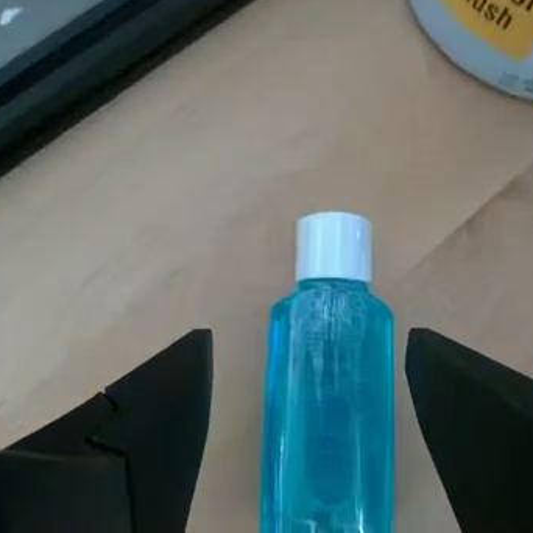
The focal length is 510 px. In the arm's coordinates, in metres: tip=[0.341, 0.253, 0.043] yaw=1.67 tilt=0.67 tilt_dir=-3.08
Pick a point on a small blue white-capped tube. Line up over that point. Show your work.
Small blue white-capped tube: at (331, 393)
Going straight down, the gripper lands at: (298, 359)
Error right in the picture: about 0.008 m
Error up in the picture: about -0.009 m
Picture right, in the arm's axes = (cos(yaw), sin(yaw)) = (cos(1.67), sin(1.67)) = (-0.099, 0.995)
Picture up, in the arm's axes = (-sin(yaw), cos(yaw)) = (-0.995, -0.099)
Move = error right * picture right + error up * picture up = 0.008 * (-0.099, 0.995) + (-0.009) * (-0.995, -0.099) = (0.008, 0.009) m
Target = tip + move = (0.341, 0.253) + (0.008, 0.009) = (0.349, 0.262) m
Length of the move = sqrt(0.008^2 + 0.009^2) = 0.012 m
Lined up before the move (within 0.02 m)? 0.012 < 0.02, so yes
